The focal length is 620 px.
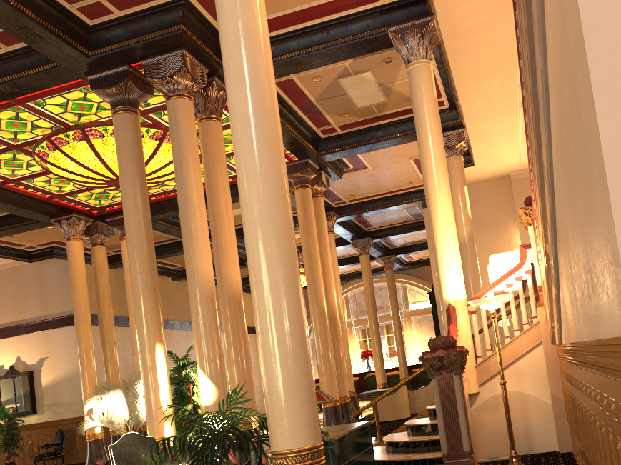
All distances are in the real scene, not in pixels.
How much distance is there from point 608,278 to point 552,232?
112 inches

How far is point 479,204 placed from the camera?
17.9 meters

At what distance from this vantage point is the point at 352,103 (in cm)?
1172

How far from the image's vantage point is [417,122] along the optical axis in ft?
28.2

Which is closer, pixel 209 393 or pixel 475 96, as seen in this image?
pixel 209 393

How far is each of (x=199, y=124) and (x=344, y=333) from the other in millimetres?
8727

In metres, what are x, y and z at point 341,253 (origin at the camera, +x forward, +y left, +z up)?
(25.06, -1.25, -0.86)

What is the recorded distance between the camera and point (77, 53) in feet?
28.6

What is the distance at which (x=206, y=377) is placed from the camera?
800cm

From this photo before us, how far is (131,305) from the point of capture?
596 inches

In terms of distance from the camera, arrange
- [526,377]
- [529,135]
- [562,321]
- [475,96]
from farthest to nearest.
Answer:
[475,96] → [526,377] → [562,321] → [529,135]

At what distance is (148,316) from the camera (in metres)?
8.47

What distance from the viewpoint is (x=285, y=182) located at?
4.48 meters

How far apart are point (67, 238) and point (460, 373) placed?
11296mm

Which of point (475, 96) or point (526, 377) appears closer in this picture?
point (526, 377)

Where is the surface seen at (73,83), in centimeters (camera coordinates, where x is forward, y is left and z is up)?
(1000, 345, 211)

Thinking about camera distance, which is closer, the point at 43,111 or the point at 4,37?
the point at 4,37

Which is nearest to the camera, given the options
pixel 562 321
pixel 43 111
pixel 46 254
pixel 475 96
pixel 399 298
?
pixel 562 321

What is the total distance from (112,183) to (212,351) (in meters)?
5.50

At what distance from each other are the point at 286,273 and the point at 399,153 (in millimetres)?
10749

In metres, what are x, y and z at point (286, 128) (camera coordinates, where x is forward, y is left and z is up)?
(11.68, 0.43, 1.83)

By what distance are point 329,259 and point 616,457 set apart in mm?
10842

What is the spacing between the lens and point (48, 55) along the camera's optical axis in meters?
8.68
